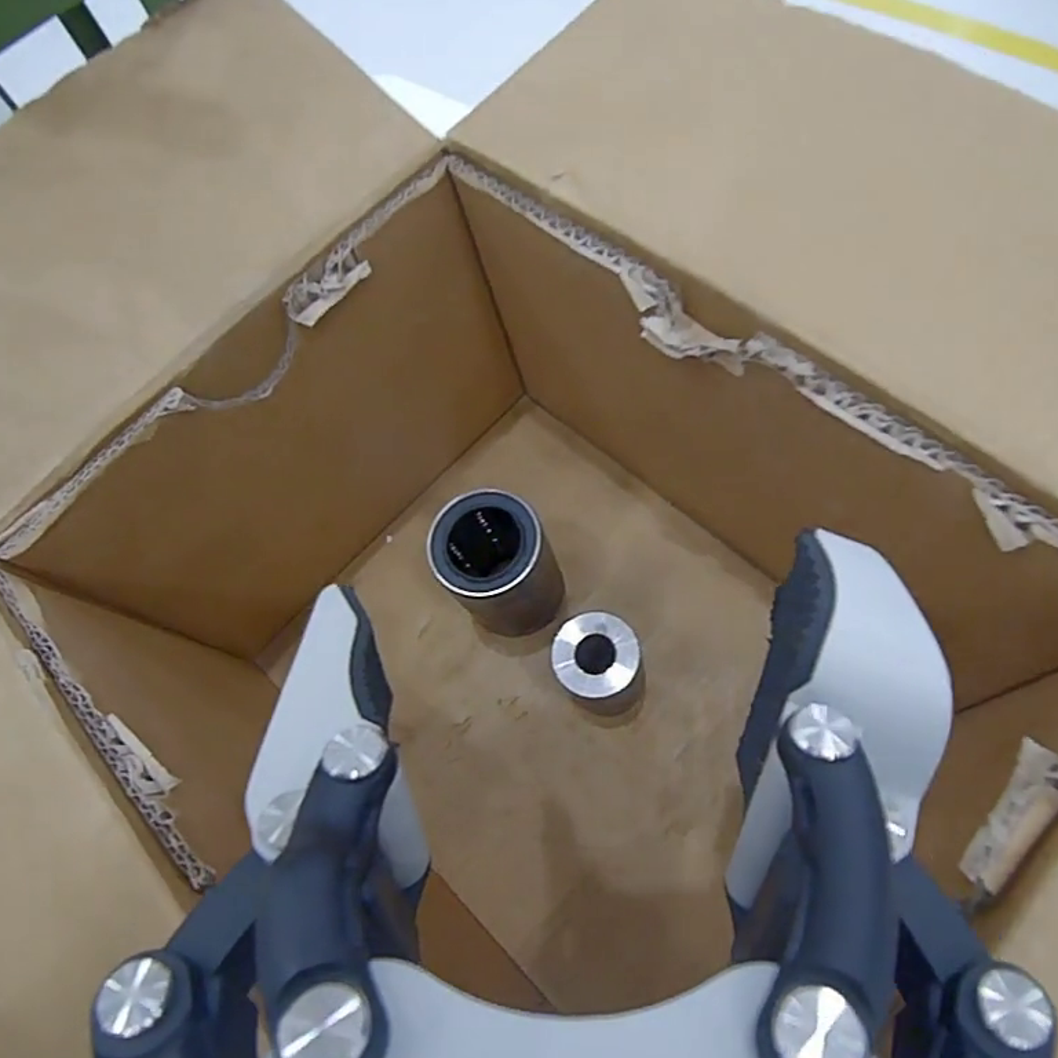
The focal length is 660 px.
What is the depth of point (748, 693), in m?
0.31
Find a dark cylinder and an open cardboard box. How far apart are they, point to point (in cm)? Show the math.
Dark cylinder: at (486, 547), depth ~ 30.9 cm
Open cardboard box: at (872, 241), depth ~ 19.9 cm
Difference across the image ~ 16.5 cm
Depth difference = 30.9 - 19.9 = 11.0 cm
Distance = sqrt(difference across the image**2 + depth difference**2) = sqrt(16.5**2 + 11.0**2) = 19.8 cm
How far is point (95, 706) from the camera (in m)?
0.19
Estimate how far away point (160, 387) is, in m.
0.23
